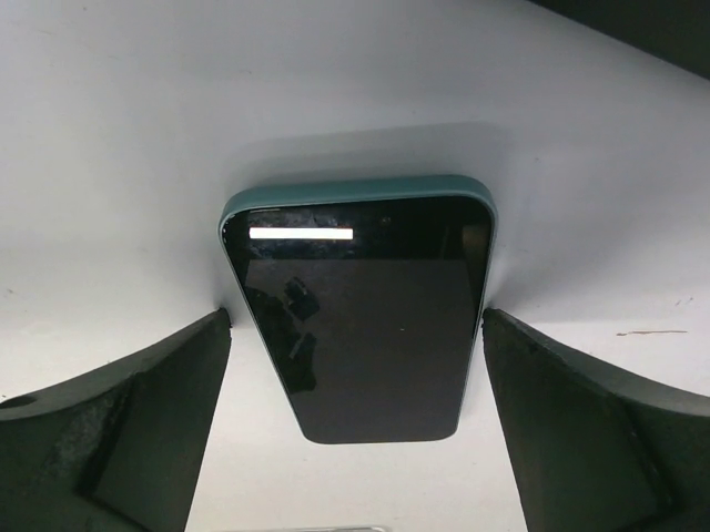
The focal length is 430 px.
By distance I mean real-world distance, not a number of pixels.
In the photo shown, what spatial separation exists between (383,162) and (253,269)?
46 mm

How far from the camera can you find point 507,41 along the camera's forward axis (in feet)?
0.283

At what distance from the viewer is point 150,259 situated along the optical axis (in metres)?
0.128

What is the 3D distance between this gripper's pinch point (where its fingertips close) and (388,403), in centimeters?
4.9

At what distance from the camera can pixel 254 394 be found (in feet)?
0.605

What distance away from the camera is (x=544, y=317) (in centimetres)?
14.9

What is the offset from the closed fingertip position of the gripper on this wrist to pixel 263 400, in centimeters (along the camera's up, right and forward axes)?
(-4.0, -4.0, 3.9)

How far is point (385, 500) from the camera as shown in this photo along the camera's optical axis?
0.286 meters

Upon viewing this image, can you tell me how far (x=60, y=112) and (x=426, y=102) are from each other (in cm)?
8.2

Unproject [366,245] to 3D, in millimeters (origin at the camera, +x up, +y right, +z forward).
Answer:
(6, 2, 114)

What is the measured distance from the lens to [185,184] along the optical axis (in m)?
0.110

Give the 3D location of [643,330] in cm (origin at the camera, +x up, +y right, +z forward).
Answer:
(-2.2, 10.3, 15.6)

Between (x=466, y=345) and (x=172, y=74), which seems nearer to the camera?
(x=172, y=74)

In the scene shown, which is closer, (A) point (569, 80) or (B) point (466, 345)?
(A) point (569, 80)

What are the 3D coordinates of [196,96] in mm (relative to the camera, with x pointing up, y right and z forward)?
(38, -35, 94)

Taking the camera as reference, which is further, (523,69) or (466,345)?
(466,345)

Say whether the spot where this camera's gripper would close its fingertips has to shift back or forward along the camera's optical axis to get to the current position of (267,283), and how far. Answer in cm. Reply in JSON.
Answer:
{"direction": "back", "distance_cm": 2.6}

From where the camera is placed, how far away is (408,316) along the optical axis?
136mm

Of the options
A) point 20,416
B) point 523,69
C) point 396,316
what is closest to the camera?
point 20,416

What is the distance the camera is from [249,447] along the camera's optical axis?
0.733 ft

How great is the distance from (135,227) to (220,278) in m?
0.028

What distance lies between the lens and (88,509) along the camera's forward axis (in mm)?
74

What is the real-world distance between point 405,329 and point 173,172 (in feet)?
0.270

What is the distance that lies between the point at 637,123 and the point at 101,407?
12.6 cm

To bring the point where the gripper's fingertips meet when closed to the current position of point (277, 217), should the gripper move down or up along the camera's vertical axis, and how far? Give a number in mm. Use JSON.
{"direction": "up", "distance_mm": 31}

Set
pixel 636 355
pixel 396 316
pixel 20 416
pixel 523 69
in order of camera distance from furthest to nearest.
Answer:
pixel 636 355
pixel 396 316
pixel 523 69
pixel 20 416

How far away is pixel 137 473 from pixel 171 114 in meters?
0.077
